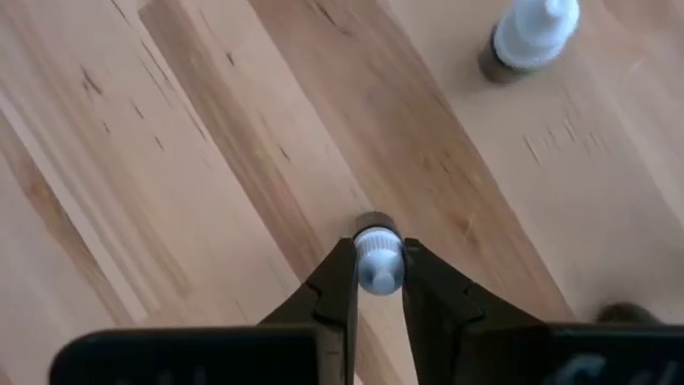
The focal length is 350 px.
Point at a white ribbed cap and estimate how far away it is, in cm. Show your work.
Pixel: (535, 28)
Edge pixels: (495, 35), (571, 35)
Size in pixels = 571 - 495 = 76 px
Real size: about 1.9 cm
Distance = focal length * real size / size in pixels = 350 * 1.9 / 76 = 8.8 cm
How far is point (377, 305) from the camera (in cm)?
14.3
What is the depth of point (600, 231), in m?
0.122
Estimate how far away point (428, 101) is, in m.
0.128
